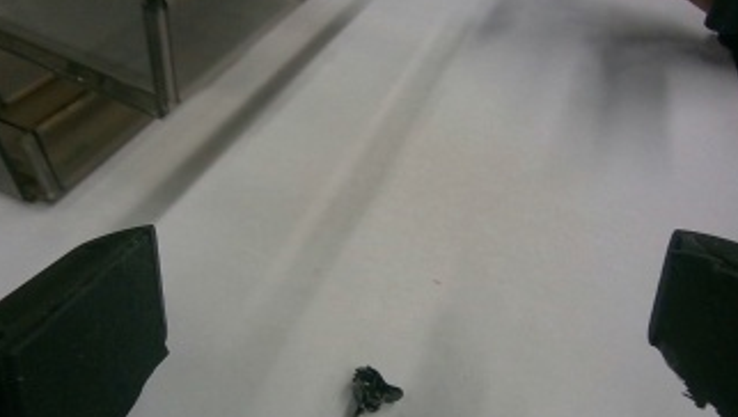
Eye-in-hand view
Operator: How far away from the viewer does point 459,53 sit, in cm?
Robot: 30.8
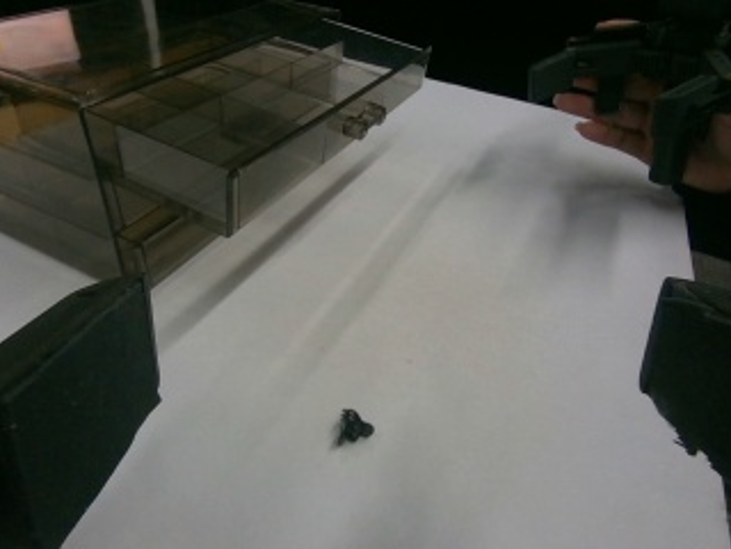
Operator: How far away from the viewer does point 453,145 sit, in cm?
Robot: 45.8
